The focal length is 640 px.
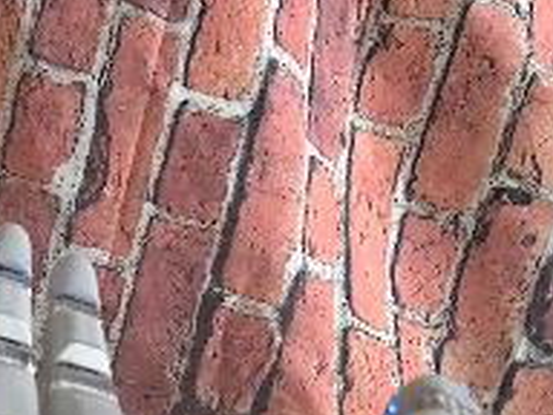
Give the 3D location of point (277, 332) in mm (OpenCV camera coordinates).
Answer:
(-3, 99, 569)

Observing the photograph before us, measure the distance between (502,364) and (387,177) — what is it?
7.91 inches

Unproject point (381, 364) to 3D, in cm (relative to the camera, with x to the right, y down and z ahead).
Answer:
(8.6, 13.3, 63.1)

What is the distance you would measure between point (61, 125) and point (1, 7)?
0.11 meters

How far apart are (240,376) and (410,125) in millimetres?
292

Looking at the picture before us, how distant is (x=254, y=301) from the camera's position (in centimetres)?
56.6

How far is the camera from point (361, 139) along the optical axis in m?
0.69

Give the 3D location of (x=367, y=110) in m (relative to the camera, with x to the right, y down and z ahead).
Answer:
(0.076, -0.084, 0.702)

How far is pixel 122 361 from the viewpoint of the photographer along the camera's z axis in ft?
1.77

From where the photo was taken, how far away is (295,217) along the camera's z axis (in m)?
0.59

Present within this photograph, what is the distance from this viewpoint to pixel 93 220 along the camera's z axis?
53.2 centimetres

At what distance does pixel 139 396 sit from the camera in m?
0.55

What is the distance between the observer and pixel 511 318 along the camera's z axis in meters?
0.71

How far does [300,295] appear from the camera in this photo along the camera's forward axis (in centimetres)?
58.5

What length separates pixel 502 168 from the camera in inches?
27.90
